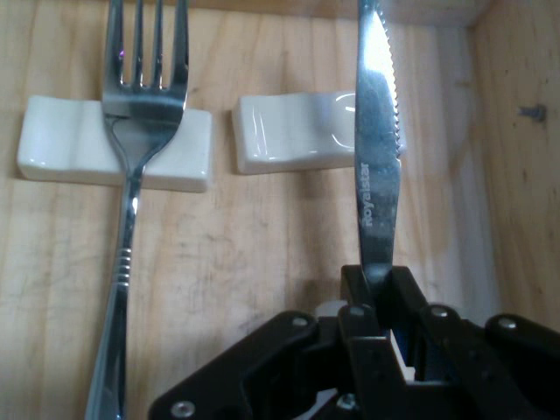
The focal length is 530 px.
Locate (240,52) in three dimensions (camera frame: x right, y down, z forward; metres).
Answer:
(-0.019, -0.075, 0.253)

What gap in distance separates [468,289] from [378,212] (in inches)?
3.38

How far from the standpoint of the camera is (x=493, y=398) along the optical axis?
0.098 m

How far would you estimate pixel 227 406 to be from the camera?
0.337ft

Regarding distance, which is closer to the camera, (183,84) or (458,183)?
(183,84)

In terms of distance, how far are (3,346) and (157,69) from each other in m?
0.124

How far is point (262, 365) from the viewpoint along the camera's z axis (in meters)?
0.119

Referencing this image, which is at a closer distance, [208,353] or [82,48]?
[208,353]

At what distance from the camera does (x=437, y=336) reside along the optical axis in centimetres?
12.6

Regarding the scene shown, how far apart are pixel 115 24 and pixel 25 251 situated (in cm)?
9.9

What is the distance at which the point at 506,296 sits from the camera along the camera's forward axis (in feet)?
0.782

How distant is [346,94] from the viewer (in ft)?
0.782

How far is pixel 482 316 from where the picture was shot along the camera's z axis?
237 mm

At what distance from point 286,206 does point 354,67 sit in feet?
0.262

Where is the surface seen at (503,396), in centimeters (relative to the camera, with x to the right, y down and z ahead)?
(4.1, 3.5, 9.9)

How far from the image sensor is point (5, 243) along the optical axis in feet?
0.703

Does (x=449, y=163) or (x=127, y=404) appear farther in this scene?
(x=449, y=163)

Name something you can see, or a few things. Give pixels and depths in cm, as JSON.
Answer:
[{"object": "fork", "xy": [136, 175], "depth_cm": 21.4}, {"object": "knife", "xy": [376, 175], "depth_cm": 17.9}]
